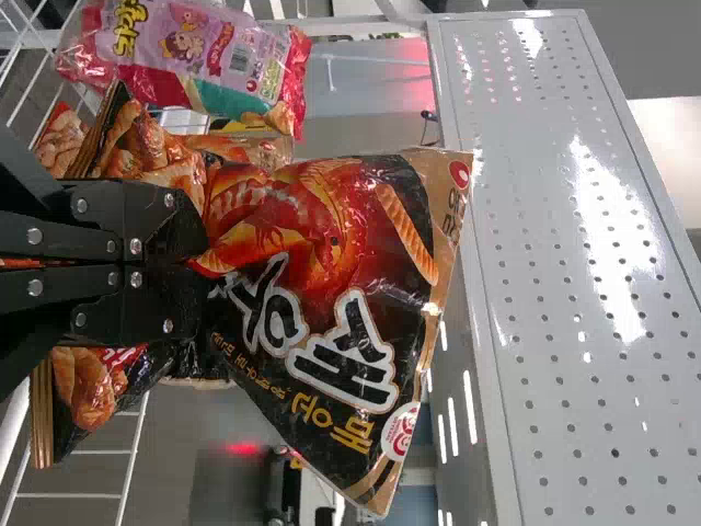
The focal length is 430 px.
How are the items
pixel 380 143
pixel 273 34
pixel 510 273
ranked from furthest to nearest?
pixel 380 143
pixel 273 34
pixel 510 273

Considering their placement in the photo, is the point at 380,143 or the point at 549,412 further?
the point at 380,143

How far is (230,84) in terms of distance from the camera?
409mm

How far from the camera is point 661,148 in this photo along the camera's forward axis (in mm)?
1645

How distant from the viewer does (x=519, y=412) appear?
11.65 inches

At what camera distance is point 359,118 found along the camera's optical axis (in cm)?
184.8

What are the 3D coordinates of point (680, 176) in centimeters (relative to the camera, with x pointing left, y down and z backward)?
(-119.7, -30.8, -157.3)

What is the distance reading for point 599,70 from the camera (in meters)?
0.465

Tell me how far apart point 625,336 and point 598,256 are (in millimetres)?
69

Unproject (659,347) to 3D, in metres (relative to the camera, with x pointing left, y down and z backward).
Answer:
(-0.224, 0.065, -0.315)

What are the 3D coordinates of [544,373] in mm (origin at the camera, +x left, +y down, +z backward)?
(-136, 81, -309)

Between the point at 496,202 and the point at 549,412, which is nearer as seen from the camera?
the point at 549,412

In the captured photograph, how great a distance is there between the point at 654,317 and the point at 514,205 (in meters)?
0.139

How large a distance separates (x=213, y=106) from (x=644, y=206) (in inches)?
16.02

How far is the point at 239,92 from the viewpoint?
41.0cm

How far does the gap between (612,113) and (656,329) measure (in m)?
0.233

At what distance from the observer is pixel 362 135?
179.9 cm

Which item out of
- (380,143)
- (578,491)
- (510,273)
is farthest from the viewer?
(380,143)

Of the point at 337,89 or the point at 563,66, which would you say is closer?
the point at 563,66

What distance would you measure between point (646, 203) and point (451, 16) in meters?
0.320

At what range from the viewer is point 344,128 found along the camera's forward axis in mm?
1826

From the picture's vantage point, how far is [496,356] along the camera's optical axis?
316 mm

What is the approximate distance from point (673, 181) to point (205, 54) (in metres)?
1.746
